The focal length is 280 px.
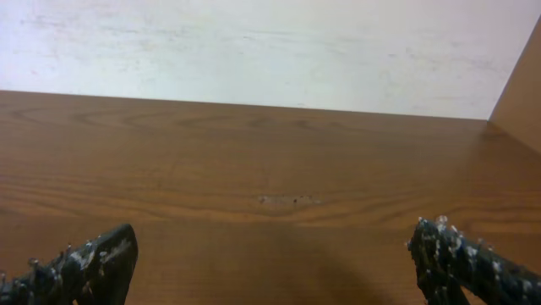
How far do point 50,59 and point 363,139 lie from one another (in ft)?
2.127

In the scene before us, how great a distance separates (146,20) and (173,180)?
34.1cm

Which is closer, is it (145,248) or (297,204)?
(145,248)

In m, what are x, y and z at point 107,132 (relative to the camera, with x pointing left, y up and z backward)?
(0.277, 0.032, -0.471)

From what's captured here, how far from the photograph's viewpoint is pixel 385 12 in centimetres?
52.7

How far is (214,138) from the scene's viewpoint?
48.3cm

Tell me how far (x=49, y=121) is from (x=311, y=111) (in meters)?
0.506

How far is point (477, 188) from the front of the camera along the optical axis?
0.415 metres

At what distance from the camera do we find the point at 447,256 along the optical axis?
0.253 ft

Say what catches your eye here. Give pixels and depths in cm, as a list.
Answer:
- pale wall (253,51): 55.6 cm

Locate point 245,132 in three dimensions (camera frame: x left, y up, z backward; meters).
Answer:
(0.042, 0.035, -0.510)

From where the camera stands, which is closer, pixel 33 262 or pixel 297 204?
pixel 33 262

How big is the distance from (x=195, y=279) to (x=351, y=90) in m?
0.497

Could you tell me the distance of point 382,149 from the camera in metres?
0.494

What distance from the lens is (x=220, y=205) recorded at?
1.131 ft

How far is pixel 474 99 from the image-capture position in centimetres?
62.2

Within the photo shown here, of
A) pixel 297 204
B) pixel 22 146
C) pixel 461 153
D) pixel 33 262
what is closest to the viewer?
pixel 33 262

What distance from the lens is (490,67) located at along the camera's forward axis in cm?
58.6
